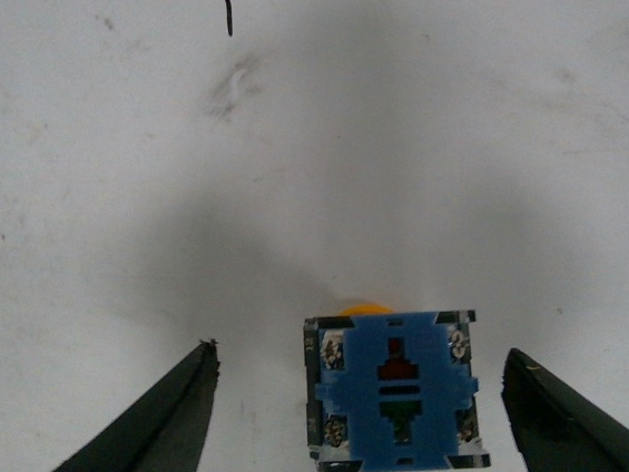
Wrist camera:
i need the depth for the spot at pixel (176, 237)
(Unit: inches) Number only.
6.6
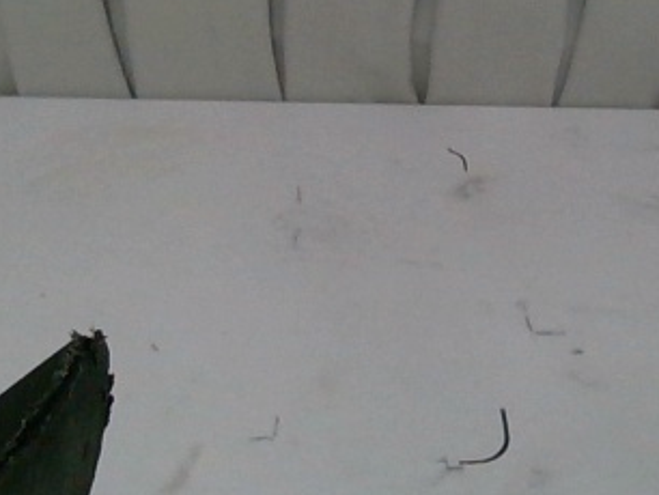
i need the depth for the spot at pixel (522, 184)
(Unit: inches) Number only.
23.8
